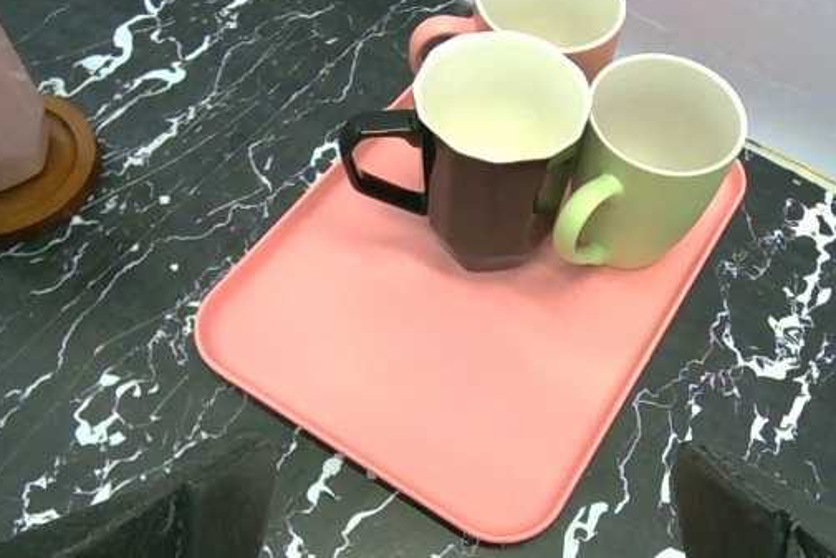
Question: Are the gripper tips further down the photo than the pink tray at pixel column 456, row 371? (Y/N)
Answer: Y

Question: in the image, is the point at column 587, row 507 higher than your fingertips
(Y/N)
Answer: N

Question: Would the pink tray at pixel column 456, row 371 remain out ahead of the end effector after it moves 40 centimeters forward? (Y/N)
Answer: N

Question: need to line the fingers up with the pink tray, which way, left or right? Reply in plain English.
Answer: left

